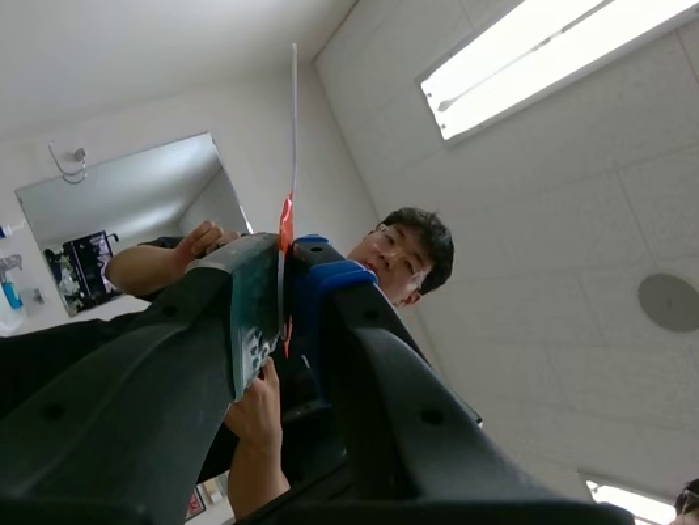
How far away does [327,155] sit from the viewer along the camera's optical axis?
8.537 feet

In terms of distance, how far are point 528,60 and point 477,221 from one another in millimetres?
672

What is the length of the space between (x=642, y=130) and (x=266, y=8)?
1325mm

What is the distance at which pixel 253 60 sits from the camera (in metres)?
2.246

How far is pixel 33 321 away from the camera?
211.3 centimetres

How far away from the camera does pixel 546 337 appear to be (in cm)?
193.7

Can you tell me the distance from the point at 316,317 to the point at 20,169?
8.102 feet

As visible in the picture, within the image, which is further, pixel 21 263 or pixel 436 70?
pixel 21 263

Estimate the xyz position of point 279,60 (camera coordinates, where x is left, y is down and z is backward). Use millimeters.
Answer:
(329, -946, -2349)

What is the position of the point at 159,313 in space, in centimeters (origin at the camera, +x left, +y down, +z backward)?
(3.2, 0.9, -8.7)

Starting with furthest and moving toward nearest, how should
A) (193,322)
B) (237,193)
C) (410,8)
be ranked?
(237,193) → (410,8) → (193,322)

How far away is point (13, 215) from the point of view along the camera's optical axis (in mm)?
2103

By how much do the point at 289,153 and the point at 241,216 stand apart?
39.9 centimetres

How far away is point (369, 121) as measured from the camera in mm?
2332

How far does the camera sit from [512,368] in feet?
7.219

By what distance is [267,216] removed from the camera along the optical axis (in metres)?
2.498

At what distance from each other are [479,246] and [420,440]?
2.050 m

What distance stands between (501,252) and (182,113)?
61.14 inches

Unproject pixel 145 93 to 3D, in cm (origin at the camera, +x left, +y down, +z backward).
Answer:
(88.4, -73.3, -215.7)

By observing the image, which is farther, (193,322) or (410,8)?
(410,8)

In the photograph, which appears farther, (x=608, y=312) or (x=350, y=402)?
(x=608, y=312)

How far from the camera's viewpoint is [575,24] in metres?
1.303

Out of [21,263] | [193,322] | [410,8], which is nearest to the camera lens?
[193,322]
